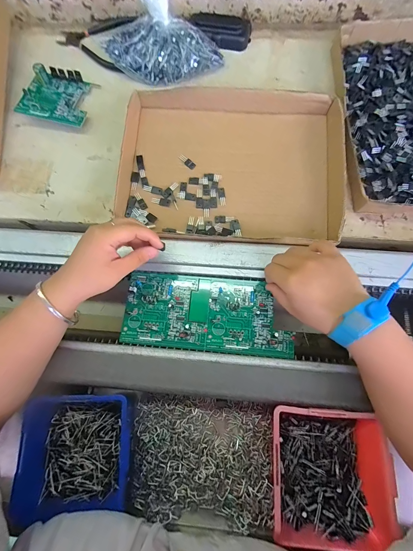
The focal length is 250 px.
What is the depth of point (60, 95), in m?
0.388
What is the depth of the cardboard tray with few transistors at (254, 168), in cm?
36.2
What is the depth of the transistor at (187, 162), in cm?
38.2
